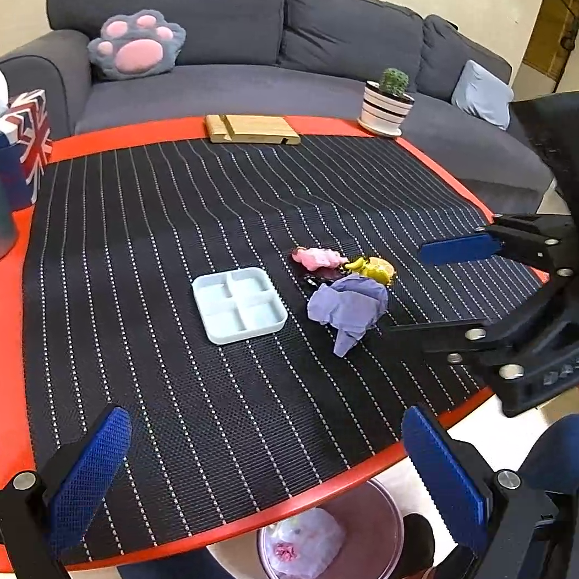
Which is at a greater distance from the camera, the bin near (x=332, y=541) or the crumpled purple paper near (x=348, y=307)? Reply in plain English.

Of the bin near (x=332, y=541) and the crumpled purple paper near (x=348, y=307), the one sitting further away is the bin.

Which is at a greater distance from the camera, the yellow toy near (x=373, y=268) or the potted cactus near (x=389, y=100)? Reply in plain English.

Of the yellow toy near (x=373, y=268) and the potted cactus near (x=389, y=100), the one sitting further away is the potted cactus.

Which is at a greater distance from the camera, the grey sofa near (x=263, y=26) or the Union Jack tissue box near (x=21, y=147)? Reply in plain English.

Of the grey sofa near (x=263, y=26) and the Union Jack tissue box near (x=21, y=147), the one sitting further away is the grey sofa.

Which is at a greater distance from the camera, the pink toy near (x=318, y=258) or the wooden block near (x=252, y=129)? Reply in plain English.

Of the pink toy near (x=318, y=258) and the wooden block near (x=252, y=129), the one sitting further away is the wooden block.

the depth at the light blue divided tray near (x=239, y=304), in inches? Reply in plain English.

The camera sees the light blue divided tray near (x=239, y=304) at a depth of 9.4 inches.

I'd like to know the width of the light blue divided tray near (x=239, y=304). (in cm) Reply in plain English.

A gripper closing on the light blue divided tray near (x=239, y=304) needs an opening of about 5.9 centimetres.

